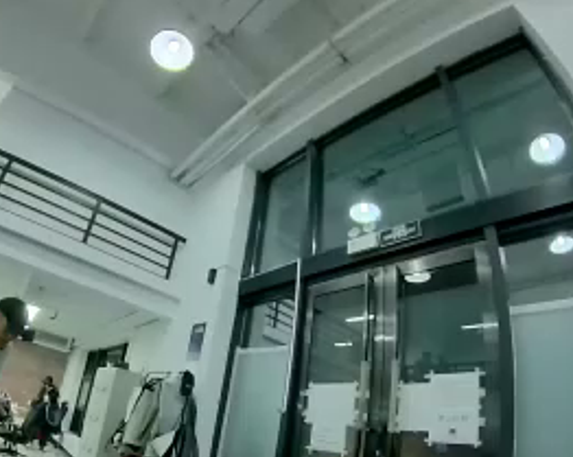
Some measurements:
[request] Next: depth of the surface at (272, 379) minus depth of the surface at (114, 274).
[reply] about -0.76 m
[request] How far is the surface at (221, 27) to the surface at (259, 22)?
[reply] about 0.46 m
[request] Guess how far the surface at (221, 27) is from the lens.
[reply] about 4.09 m
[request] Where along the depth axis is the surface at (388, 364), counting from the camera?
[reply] about 2.35 m
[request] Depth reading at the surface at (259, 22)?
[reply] about 4.12 m
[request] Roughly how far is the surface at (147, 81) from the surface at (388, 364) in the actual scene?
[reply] about 5.00 m
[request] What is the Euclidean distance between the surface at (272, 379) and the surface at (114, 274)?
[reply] about 2.39 m
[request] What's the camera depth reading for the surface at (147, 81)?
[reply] about 4.84 m
